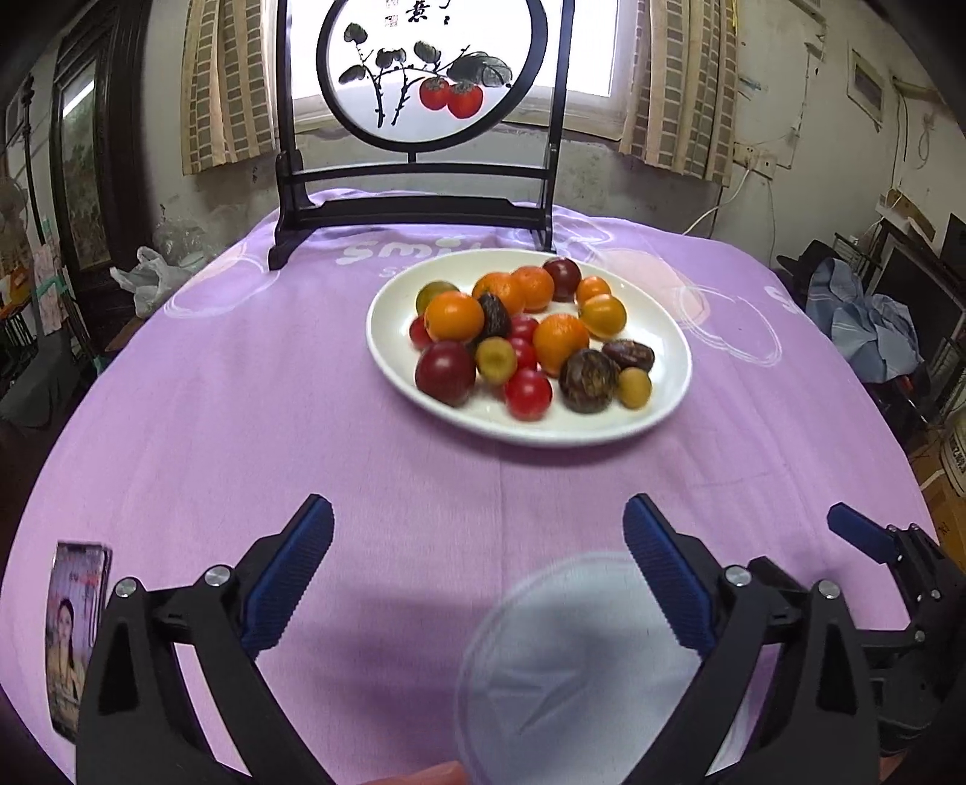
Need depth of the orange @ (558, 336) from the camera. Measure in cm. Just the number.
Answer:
24.8
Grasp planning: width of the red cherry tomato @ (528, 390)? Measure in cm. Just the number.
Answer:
2.9
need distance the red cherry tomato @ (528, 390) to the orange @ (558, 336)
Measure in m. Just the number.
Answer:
0.051
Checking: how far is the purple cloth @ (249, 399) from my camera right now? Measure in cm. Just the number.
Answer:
24.3
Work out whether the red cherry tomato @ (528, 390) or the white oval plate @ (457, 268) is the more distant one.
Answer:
white oval plate
